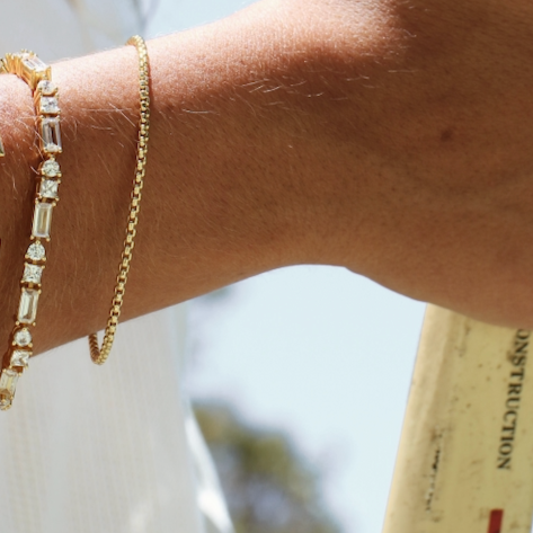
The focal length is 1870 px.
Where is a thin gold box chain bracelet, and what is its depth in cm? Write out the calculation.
Position in the image: (134, 207)
Endpoints: (103, 363), (143, 38)
Size in the image = √((143 - 103)² + (363 - 38)²) = 327 px
Real size ≈ 5.3 cm
Distance from the camera = focal length × real size / size in the image = 1870 × 5.3 / 327 = 30.3 cm
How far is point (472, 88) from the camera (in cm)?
32.2
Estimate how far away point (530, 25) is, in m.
0.33
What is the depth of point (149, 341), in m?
0.42
